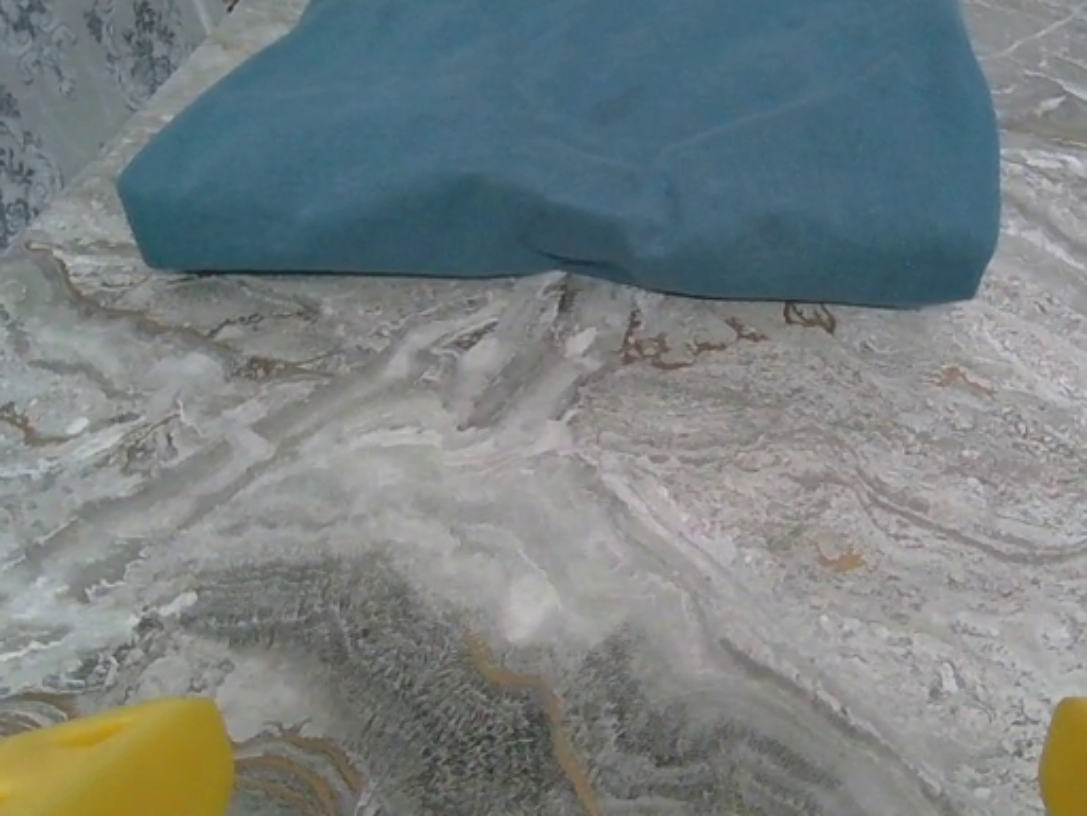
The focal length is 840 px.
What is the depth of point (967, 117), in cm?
20.2
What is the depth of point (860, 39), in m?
0.232
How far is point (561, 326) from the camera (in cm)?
22.0
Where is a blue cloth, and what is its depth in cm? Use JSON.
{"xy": [691, 109], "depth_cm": 22.4}
